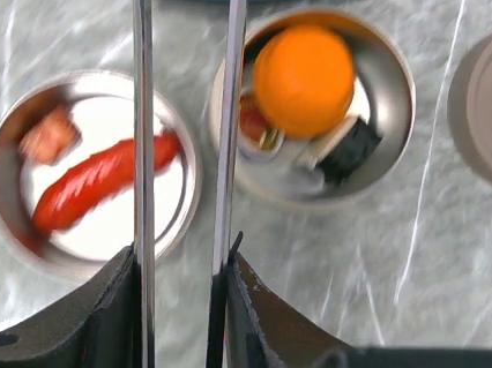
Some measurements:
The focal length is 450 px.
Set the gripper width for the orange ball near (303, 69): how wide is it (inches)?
Approximately 2.2in.
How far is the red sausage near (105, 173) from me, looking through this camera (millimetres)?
258mm.
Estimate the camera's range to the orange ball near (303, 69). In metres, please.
Depth: 0.244m.
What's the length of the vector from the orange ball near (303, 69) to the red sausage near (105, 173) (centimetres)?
That's roughly 12.3cm.
